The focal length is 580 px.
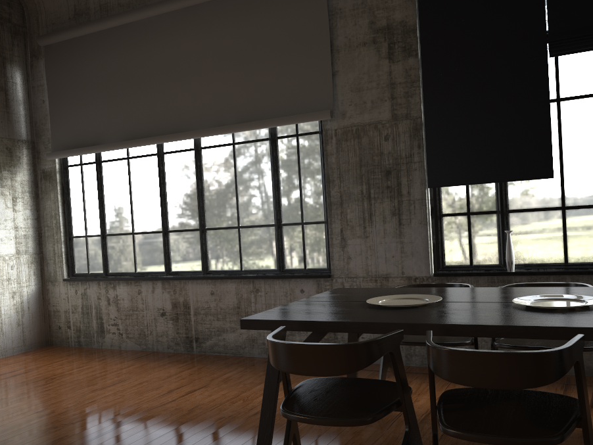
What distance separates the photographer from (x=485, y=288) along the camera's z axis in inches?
179

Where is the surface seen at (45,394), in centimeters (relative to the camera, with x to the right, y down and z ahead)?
(-259, 177, 602)

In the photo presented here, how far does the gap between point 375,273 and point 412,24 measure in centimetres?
265

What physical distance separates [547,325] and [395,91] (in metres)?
3.75

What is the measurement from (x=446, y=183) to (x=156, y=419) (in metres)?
3.61

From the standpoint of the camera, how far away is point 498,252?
5.85 m

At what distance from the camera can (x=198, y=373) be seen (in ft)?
21.3

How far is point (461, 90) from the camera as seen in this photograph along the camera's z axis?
590cm

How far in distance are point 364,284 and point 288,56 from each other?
8.99ft

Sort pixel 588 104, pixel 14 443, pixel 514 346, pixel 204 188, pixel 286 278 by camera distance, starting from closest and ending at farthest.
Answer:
pixel 514 346 → pixel 14 443 → pixel 588 104 → pixel 286 278 → pixel 204 188

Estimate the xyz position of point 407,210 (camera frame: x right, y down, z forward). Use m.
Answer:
(1.18, -0.13, 6.17)

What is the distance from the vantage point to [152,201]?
311 inches

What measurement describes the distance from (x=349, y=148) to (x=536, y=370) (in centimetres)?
425

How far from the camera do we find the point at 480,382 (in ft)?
8.49

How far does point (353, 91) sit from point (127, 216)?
366 cm

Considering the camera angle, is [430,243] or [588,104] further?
[430,243]

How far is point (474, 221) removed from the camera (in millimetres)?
5951

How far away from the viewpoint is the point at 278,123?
669 centimetres

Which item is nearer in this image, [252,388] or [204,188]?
[252,388]

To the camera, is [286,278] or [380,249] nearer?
[380,249]

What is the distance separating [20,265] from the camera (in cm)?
838

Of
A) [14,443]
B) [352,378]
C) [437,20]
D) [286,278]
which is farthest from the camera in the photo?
[286,278]

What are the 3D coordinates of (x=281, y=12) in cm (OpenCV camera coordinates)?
(-17, -240, 673)
